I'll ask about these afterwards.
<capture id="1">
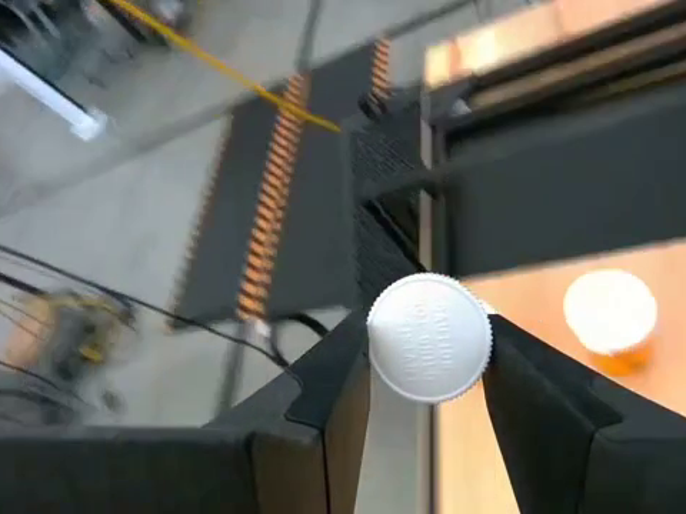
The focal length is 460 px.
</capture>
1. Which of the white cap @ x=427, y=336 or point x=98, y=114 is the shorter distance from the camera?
The white cap @ x=427, y=336.
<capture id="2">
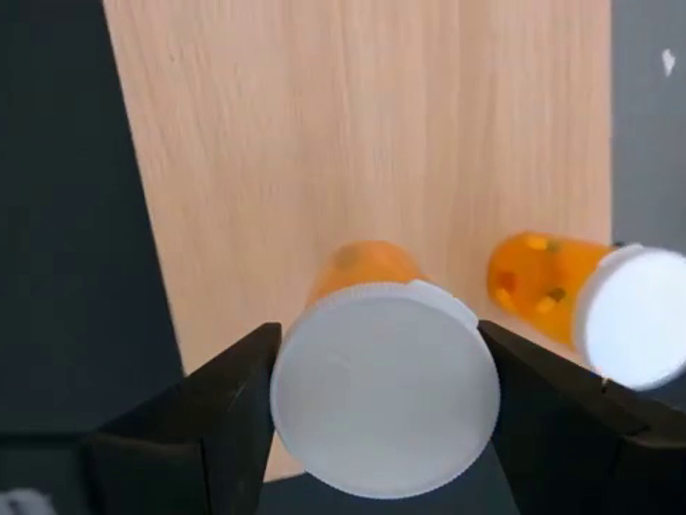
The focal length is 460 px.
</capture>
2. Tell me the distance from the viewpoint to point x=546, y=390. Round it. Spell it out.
Seven centimetres.
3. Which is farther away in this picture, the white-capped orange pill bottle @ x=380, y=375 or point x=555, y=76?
Point x=555, y=76.
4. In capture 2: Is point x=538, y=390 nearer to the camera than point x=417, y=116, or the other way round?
Point x=538, y=390.
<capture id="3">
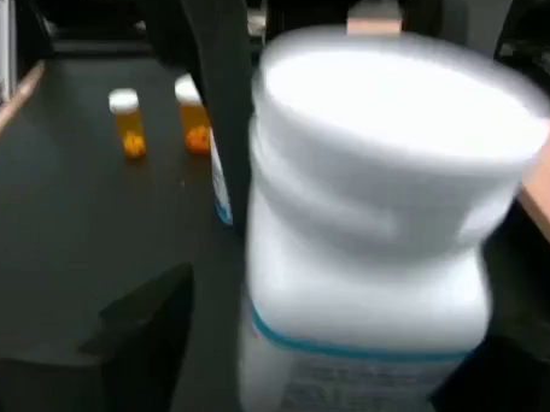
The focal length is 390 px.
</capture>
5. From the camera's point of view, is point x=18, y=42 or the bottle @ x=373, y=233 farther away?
Point x=18, y=42.
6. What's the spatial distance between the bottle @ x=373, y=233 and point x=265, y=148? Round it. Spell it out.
Two centimetres.
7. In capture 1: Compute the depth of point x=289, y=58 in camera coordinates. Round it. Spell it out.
Two hundred seventy-seven centimetres.
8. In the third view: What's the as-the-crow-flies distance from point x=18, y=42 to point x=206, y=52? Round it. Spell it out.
Fifty-seven centimetres.
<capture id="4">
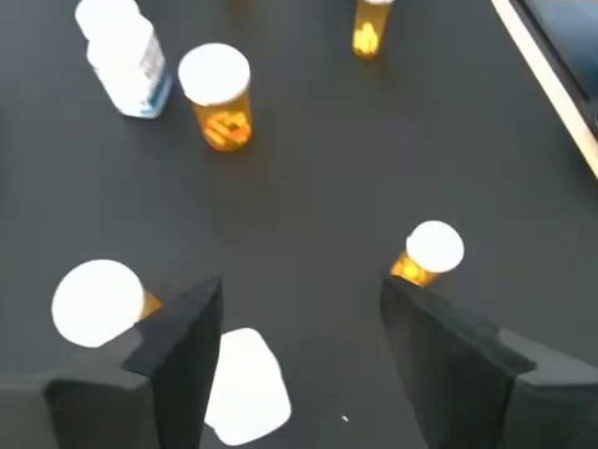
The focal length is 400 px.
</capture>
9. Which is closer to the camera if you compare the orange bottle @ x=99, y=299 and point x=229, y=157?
The orange bottle @ x=99, y=299.
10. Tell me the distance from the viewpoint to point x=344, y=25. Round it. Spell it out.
Thirty-seven centimetres.
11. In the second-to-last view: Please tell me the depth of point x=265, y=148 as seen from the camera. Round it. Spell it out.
Six centimetres.
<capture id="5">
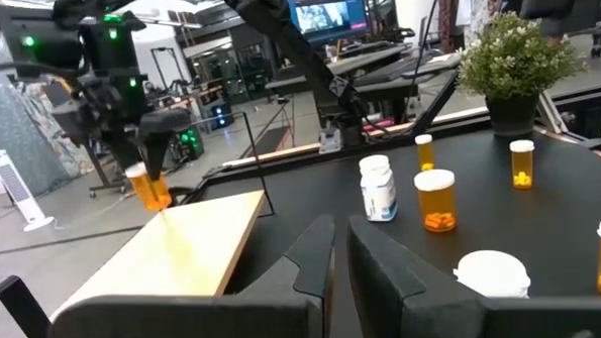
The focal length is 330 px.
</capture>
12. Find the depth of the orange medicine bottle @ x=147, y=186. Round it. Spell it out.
Forty-seven centimetres.
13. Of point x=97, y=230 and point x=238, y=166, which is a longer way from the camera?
Point x=97, y=230.
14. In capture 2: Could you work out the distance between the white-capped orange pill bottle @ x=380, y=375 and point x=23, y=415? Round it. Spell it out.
Twenty-two centimetres.
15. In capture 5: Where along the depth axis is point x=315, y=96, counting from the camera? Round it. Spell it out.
Seventy-one centimetres.
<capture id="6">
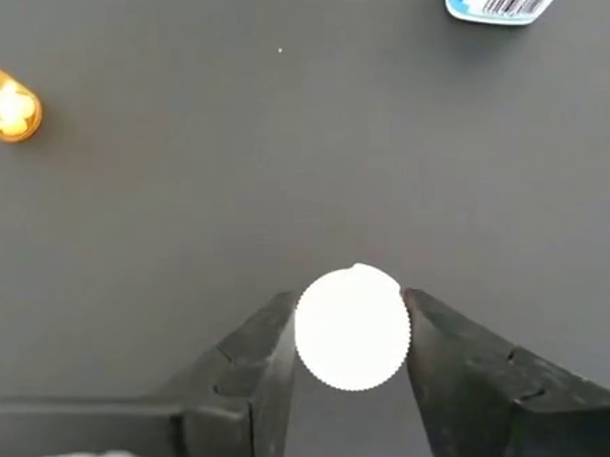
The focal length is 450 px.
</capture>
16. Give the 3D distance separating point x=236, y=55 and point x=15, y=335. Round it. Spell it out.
Thirteen centimetres.
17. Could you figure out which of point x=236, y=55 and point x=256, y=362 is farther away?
Point x=236, y=55.
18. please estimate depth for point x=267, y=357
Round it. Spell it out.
Seven centimetres.
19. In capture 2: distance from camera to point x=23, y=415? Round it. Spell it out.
Twenty-two centimetres.
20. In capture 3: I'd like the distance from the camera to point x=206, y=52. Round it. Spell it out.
Nine centimetres.
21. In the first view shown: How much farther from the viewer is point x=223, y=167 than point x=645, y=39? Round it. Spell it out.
Two hundred six centimetres.
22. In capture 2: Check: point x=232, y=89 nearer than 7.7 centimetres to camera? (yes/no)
No.
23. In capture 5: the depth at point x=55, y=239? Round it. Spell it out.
Three hundred thirty-five centimetres.
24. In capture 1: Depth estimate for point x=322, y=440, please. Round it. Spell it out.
Six centimetres.
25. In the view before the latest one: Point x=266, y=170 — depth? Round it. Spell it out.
Seventy-eight centimetres.
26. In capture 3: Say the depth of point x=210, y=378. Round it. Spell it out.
Twenty-four centimetres.
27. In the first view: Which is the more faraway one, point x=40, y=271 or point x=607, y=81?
Point x=40, y=271.
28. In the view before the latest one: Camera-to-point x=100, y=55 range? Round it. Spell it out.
Forty centimetres.
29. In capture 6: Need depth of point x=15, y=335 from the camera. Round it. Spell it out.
Sixteen centimetres.
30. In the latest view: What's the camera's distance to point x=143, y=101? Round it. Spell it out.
Seventeen centimetres.
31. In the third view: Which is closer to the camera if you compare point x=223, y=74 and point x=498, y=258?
Point x=223, y=74.
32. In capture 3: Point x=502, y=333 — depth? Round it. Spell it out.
Seven centimetres.
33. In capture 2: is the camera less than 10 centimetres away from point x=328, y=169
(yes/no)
No.
